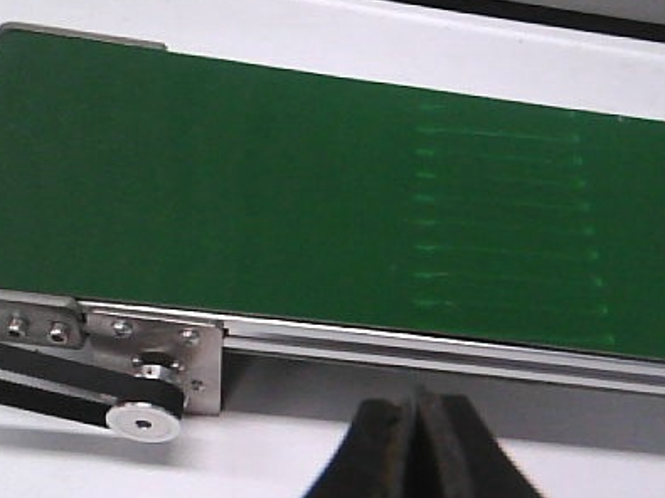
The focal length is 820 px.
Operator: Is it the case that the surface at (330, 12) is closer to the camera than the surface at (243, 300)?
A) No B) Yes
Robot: A
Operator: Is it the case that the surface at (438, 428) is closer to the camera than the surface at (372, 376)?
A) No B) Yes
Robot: B
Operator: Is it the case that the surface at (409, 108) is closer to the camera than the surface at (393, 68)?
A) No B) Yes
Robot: B
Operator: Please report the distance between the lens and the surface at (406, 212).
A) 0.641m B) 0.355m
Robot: B
